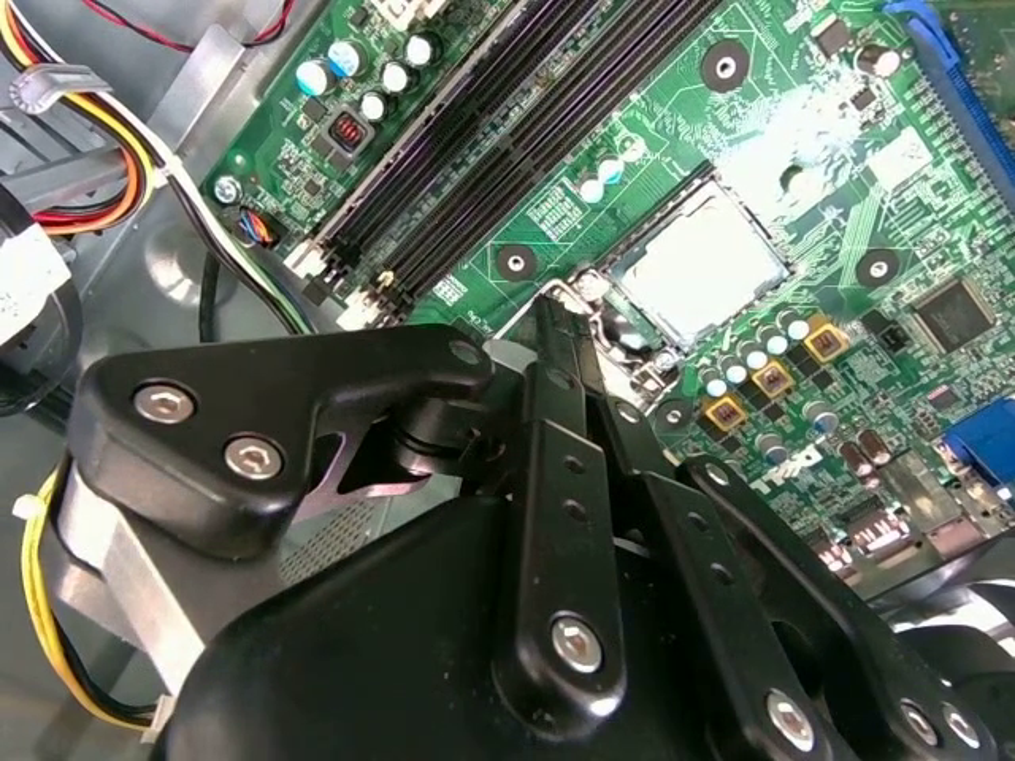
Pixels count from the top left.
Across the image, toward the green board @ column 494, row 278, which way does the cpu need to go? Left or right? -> left
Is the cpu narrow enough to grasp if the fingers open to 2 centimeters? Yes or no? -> no
